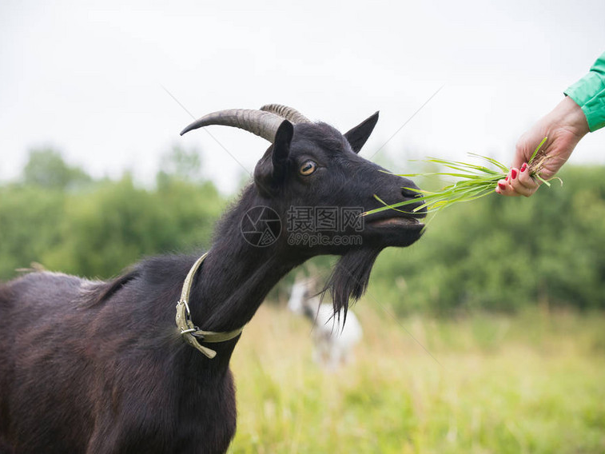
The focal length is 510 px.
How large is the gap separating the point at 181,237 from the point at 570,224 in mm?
12254

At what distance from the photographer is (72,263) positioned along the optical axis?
51.8 feet

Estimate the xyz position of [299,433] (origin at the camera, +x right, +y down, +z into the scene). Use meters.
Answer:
(-0.03, 1.99, 4.88)

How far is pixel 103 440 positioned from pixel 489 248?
15.5m

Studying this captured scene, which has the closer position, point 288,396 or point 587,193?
point 288,396

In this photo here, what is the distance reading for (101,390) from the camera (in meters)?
2.71

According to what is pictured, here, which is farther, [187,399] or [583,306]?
[583,306]

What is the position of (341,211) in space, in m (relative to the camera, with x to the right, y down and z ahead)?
(0.20, -0.08, 2.58)

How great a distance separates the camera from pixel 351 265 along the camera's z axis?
2.67 m

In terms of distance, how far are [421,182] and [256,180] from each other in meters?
3.02

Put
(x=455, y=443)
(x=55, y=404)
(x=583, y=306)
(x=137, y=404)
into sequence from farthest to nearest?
(x=583, y=306) → (x=455, y=443) → (x=55, y=404) → (x=137, y=404)

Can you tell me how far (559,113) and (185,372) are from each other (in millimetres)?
2268

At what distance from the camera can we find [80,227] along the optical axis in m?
16.1

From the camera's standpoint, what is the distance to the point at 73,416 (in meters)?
2.93

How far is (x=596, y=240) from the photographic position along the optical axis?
50.1 ft

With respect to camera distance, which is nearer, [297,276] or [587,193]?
[297,276]

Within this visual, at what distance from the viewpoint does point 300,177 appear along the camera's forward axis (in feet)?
8.49

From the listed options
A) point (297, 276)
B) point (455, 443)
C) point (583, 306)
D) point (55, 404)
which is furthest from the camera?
point (583, 306)

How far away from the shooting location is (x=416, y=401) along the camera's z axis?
19.8 ft

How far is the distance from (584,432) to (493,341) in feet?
25.5

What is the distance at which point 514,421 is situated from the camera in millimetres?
6178

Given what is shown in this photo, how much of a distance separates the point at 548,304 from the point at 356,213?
49.5 ft

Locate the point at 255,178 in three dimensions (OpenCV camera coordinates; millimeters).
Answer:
(-239, -245, 2567)
